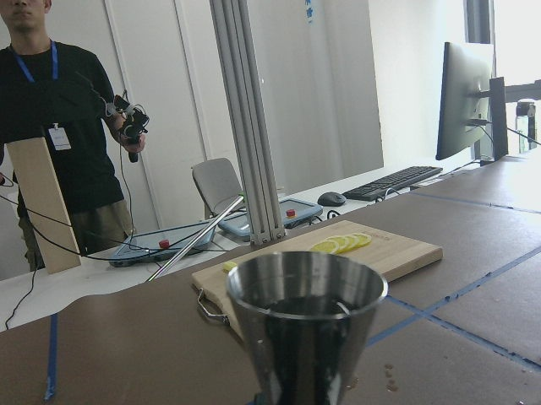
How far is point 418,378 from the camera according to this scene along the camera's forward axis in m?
0.366

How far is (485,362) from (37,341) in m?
0.572

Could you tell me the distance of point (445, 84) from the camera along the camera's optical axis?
3.467ft

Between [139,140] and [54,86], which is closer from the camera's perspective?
[54,86]

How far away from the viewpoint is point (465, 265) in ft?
1.834

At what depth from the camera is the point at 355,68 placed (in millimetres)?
2554

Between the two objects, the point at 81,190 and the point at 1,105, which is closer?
the point at 1,105

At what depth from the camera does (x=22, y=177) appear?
1.111 m

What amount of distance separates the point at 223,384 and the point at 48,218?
97.1 cm

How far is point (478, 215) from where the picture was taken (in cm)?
73.6

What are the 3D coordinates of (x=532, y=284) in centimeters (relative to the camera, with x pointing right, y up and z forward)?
(32.3, -10.0, 48.3)

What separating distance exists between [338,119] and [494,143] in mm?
1602

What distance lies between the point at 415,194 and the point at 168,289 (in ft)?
1.996

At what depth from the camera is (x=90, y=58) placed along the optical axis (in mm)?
1578

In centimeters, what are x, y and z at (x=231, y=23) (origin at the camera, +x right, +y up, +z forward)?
(-6.9, 31.7, 68.6)

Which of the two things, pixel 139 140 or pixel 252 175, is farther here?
pixel 139 140

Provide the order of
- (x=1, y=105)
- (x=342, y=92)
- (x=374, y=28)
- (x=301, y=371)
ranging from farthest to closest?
(x=342, y=92)
(x=374, y=28)
(x=1, y=105)
(x=301, y=371)

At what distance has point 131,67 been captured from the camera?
2415mm

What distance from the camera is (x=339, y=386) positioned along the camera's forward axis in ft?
0.644

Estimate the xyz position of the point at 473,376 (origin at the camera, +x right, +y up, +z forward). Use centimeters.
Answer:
(18.5, -15.7, 35.5)

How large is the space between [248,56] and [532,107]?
1.123 m

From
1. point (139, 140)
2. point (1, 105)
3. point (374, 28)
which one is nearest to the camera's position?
point (1, 105)

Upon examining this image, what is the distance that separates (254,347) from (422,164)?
5.496 feet
